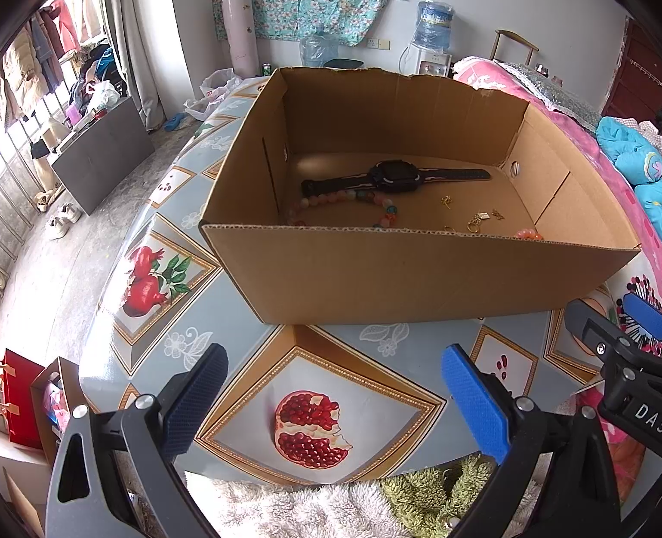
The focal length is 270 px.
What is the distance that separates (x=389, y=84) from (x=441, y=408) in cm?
29.8

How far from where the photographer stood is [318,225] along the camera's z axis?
0.238 meters

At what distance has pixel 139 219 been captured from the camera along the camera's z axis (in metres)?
0.251

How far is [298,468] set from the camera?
0.449 ft

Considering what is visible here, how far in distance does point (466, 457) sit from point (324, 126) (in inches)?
13.42

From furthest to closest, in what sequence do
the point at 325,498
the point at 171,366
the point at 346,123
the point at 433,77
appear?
the point at 346,123 > the point at 433,77 > the point at 171,366 > the point at 325,498

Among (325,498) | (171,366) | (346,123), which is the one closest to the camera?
(325,498)

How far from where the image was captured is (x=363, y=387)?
0.535 feet

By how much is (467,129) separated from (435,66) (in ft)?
5.754

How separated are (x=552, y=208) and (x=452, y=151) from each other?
142 mm

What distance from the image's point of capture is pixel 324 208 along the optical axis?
0.250 metres

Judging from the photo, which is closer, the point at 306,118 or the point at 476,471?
the point at 476,471

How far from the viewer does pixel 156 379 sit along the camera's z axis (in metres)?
0.161

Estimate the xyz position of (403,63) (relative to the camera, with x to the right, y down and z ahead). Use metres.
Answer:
(0.541, -1.549, 1.487)

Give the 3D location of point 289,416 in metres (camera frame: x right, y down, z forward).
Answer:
(-0.028, 0.097, 0.153)

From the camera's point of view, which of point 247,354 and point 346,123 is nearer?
point 247,354

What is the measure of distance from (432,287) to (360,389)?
8.3cm

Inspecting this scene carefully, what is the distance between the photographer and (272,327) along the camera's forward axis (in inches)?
7.35

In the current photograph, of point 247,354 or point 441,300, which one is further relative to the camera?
point 247,354

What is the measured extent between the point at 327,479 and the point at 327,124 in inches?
13.00

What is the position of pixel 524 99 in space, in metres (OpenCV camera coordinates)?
(0.231, -0.205, 0.203)

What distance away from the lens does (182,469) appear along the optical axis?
127 millimetres

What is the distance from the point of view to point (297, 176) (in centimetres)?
27.6
